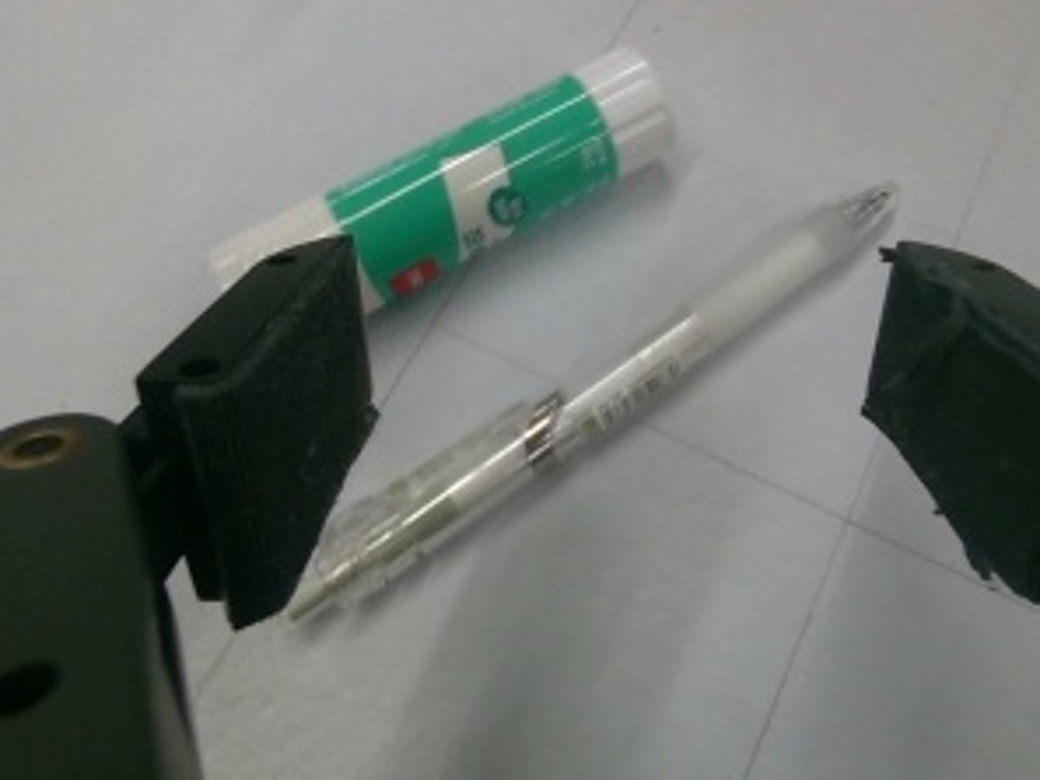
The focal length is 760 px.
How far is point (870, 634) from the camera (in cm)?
13.4
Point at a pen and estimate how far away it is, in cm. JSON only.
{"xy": [404, 522], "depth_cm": 13.9}
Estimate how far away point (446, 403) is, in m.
0.157
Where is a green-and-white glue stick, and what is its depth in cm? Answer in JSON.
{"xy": [439, 204], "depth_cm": 14.9}
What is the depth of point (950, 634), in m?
0.133
